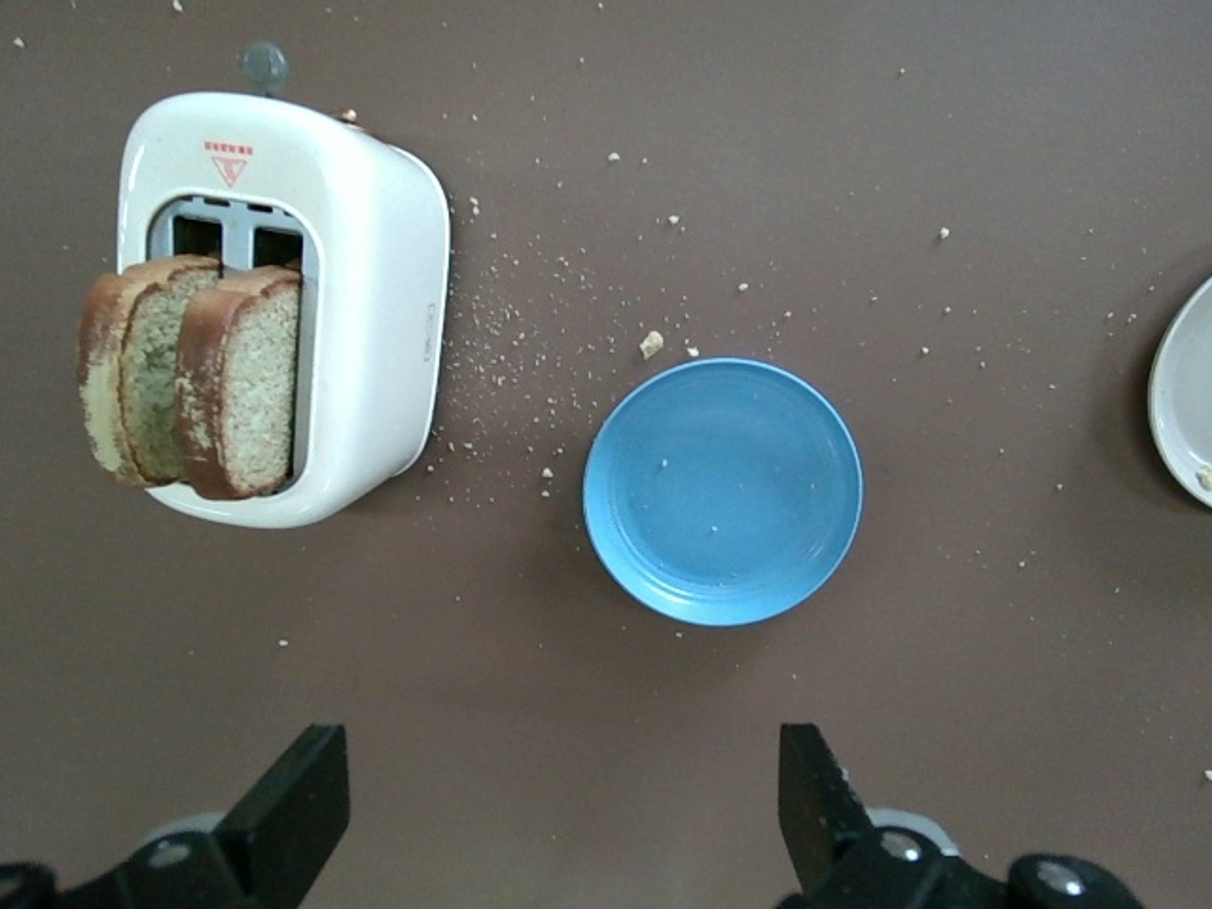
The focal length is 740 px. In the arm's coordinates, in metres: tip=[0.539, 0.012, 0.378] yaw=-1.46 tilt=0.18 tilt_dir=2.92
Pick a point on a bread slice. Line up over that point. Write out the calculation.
Bread slice: at (237, 351)
Going straight down, the gripper lands at: (627, 419)
Offset right in the picture ≈ -0.163 m
Offset up in the picture ≈ 0.070 m
Picture right, in the arm's axes = (cos(yaw), sin(yaw)) = (cos(-1.46), sin(-1.46)) = (0.111, -0.994)
Picture up, in the arm's axes = (-sin(yaw), cos(yaw)) = (0.994, 0.111)
Move = offset right · picture right + offset up · picture up = -0.163 · (0.111, -0.994) + 0.070 · (0.994, 0.111) = (0.051, 0.170) m
Target = tip + move = (0.539, 0.012) + (0.051, 0.170) = (0.590, 0.182) m
Distance to move = √(0.051² + 0.170²) = 0.177 m
Lined up before moving (within 0.02 m)? 0.177 ≥ 0.02, so no
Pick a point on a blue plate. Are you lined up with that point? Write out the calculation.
Blue plate: at (722, 472)
Going straight down, the gripper lands at: (627, 419)
Offset right in the picture ≈ 0.068 m
Offset up in the picture ≈ -0.042 m
Picture right, in the arm's axes = (cos(yaw), sin(yaw)) = (cos(-1.46), sin(-1.46)) = (0.111, -0.994)
Picture up, in the arm's axes = (-sin(yaw), cos(yaw)) = (0.994, 0.111)
Move = offset right · picture right + offset up · picture up = 0.068 · (0.111, -0.994) + (-0.042) · (0.994, 0.111) = (-0.034, -0.072) m
Target = tip + move = (0.539, 0.012) + (-0.034, -0.072) = (0.505, -0.060) m
Distance to move = √((-0.034)² + (-0.072)²) = 0.080 m
Lined up (within 0.02 m)? 0.080 ≥ 0.02, so no
